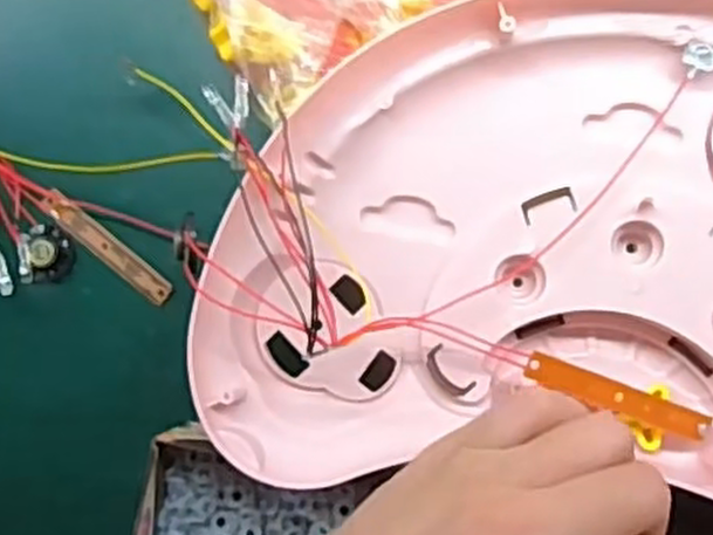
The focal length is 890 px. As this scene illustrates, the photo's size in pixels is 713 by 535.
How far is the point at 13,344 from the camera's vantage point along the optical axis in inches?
17.63

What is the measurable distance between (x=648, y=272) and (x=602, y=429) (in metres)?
0.106

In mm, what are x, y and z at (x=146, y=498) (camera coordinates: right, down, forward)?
(-89, 97, 384)

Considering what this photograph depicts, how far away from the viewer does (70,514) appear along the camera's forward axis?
458 millimetres

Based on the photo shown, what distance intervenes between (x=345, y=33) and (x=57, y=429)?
0.798 feet

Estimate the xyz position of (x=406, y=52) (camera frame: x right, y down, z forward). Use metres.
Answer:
(0.021, -0.091, 0.371)

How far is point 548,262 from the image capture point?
375 mm

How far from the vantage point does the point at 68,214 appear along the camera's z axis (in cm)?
44.2

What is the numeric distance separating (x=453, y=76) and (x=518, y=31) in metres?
0.033

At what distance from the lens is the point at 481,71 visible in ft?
1.225

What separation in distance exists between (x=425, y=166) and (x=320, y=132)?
1.88 inches

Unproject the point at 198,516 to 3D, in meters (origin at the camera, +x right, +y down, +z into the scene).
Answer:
(-0.071, 0.111, 0.407)

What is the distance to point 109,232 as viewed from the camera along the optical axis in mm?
442

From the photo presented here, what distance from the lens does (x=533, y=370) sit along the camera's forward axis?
1.178 ft

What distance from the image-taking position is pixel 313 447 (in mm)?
370

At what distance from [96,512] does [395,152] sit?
23.8cm

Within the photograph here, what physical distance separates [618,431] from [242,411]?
6.22 inches

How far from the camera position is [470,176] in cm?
38.1
